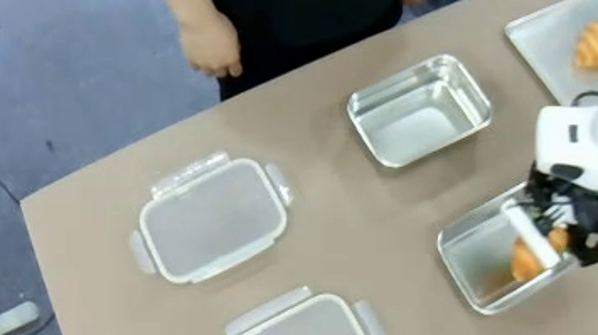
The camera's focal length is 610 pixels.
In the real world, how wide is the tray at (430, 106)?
12.1 cm

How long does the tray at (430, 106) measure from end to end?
18.5 cm

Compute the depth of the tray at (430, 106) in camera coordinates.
87.7 cm

